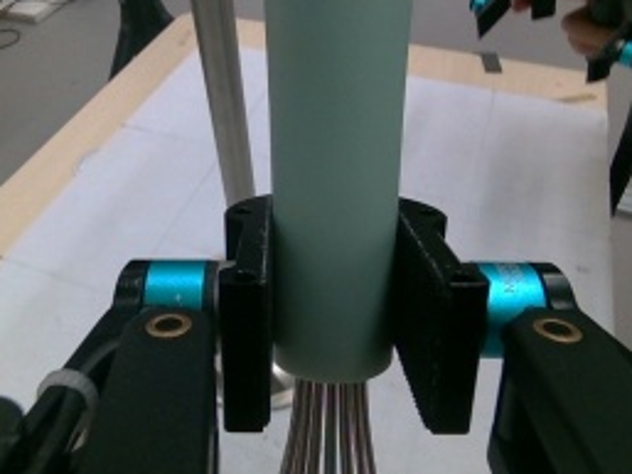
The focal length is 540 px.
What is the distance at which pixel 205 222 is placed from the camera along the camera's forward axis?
48.9 cm

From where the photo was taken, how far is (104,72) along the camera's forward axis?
5.716ft

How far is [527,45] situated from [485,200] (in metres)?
1.440

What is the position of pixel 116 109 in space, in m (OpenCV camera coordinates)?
(-0.238, -0.153, 0.616)

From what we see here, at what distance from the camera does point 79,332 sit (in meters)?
0.413

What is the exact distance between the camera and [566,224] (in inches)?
19.40

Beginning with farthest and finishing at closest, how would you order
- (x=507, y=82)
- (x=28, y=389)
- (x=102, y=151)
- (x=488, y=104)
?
(x=507, y=82) → (x=488, y=104) → (x=102, y=151) → (x=28, y=389)

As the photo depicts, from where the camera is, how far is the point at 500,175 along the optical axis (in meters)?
0.533

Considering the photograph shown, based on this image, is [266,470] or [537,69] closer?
[266,470]

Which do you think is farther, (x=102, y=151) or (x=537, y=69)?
(x=537, y=69)

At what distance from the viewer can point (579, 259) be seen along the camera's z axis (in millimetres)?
468

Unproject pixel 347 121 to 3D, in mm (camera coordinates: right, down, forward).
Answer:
(5, -17, 80)

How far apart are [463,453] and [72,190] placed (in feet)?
1.363

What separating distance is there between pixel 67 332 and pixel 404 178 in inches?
13.16

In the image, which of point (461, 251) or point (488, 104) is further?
point (488, 104)

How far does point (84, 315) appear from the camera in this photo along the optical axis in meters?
0.423

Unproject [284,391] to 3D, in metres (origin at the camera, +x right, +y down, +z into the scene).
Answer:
(-0.024, 0.110, 0.386)

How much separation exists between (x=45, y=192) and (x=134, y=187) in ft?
0.301

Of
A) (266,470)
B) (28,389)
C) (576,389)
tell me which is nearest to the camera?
(576,389)

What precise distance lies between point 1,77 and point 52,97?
247 millimetres

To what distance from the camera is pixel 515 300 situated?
7.6cm

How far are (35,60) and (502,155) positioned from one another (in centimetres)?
180.1

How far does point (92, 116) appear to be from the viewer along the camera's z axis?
60.9 centimetres
